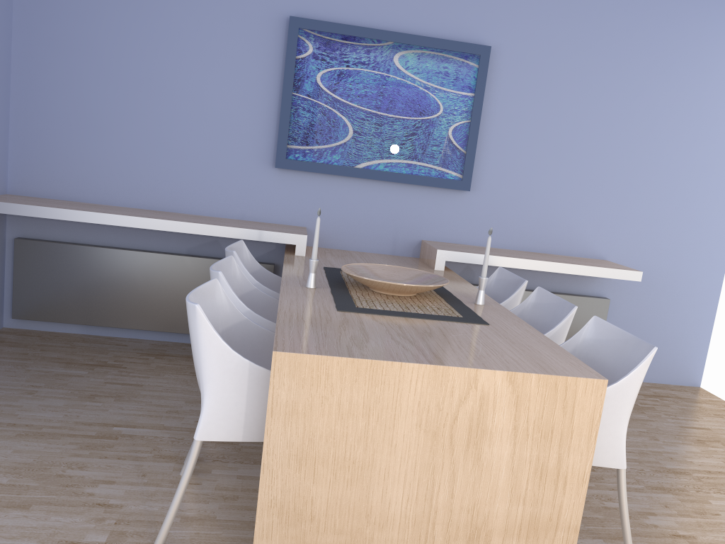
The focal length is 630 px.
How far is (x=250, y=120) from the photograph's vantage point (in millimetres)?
3898

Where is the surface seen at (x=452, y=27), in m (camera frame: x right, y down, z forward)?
(0.56, -1.53, 3.93)

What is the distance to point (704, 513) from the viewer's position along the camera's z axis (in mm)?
2644

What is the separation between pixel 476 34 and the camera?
156 inches

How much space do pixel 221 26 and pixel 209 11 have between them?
11cm

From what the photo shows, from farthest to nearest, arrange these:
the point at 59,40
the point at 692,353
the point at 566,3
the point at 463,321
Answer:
the point at 692,353 → the point at 566,3 → the point at 59,40 → the point at 463,321

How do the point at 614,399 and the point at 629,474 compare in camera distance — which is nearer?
the point at 614,399

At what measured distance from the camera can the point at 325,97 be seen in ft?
12.6

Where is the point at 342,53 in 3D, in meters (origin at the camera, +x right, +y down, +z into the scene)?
(-0.12, -1.33, 3.82)

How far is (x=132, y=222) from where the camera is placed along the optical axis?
137 inches

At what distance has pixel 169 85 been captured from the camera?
3814mm

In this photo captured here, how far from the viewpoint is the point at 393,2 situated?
3866 mm

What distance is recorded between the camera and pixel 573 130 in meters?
4.12

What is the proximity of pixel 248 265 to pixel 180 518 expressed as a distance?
1569mm

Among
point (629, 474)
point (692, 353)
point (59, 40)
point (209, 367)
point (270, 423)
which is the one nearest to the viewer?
point (270, 423)

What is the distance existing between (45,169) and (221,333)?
2229mm

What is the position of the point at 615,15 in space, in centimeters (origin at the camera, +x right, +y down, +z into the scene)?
(162, -164, 402)

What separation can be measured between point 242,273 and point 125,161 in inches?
58.9

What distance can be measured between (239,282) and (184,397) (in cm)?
75

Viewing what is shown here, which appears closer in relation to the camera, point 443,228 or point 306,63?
point 306,63

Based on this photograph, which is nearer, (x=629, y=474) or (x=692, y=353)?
(x=629, y=474)

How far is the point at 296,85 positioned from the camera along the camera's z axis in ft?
12.5

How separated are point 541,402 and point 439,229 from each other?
93.1 inches
